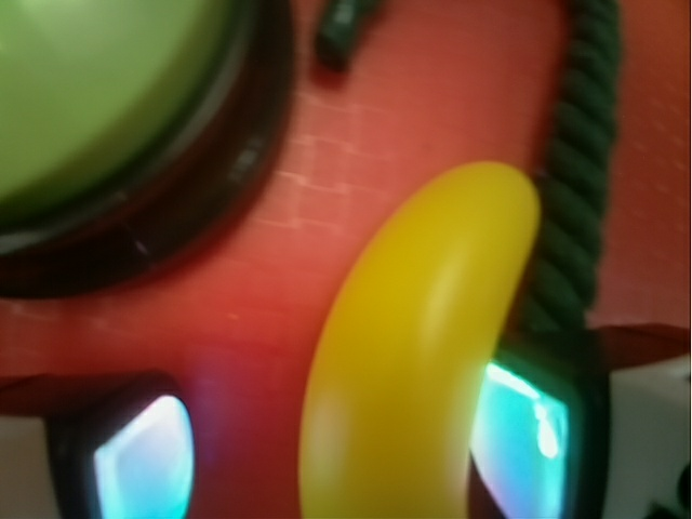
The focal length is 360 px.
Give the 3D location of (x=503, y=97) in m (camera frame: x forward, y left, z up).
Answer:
(0.080, -0.040, 0.039)

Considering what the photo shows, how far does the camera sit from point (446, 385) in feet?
0.181

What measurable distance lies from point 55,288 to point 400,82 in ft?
0.265

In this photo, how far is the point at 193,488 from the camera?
7.0cm

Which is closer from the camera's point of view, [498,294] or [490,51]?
[498,294]

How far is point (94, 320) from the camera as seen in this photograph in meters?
0.069

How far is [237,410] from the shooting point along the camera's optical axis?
0.071 m

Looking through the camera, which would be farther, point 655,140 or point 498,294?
point 655,140

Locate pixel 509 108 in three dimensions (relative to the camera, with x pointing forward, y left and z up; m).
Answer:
(0.080, -0.042, 0.036)

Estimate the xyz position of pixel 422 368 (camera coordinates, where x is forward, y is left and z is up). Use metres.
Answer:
(0.055, -0.014, -0.016)

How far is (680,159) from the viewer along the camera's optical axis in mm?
86

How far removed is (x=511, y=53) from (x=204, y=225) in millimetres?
81

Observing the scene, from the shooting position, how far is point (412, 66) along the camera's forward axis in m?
0.078

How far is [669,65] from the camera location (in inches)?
3.43

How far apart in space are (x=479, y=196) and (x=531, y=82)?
41mm

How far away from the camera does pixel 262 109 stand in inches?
2.57

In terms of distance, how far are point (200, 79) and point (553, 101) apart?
0.079 m

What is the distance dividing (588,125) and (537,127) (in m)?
0.011

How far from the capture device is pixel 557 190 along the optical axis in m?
0.073

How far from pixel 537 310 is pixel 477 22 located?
0.224 feet
